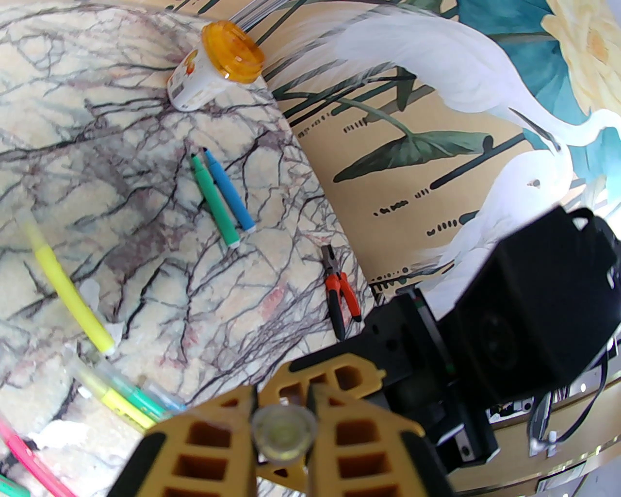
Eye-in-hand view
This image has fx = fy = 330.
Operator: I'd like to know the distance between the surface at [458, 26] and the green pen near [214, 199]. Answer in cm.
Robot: The distance is about 58.1 cm.
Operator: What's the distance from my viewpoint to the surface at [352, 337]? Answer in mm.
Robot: Depth: 129 mm.
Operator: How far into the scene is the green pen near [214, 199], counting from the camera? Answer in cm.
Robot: 36.6 cm, roughly.
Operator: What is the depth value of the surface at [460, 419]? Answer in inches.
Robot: Estimated at 4.0 in.
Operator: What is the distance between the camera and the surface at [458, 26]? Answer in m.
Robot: I'd say 0.457 m.
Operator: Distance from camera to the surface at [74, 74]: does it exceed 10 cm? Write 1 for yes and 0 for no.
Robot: 1
